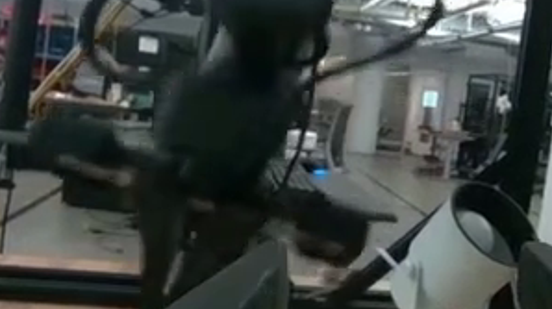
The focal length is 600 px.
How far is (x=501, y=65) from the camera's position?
4.916m

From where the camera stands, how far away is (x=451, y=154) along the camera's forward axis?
198.83 inches

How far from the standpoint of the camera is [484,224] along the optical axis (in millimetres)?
632

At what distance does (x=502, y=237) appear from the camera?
24.90 inches

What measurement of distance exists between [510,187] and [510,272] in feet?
0.733

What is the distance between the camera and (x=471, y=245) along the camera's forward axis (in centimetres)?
58.0

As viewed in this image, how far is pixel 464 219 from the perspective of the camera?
63.7cm

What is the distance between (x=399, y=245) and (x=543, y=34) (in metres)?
0.336

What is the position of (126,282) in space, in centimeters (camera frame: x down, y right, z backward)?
(16.3, -18.6, -79.1)

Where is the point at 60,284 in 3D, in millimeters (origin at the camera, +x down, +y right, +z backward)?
(158, -259, -764)

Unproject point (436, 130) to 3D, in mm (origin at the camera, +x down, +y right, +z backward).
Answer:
(-208, 1387, -5046)

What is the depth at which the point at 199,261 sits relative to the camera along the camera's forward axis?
321mm

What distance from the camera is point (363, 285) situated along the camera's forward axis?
2.601 ft

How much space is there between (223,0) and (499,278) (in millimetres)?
443

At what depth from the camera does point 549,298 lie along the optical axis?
88 millimetres

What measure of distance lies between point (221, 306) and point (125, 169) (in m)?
0.254
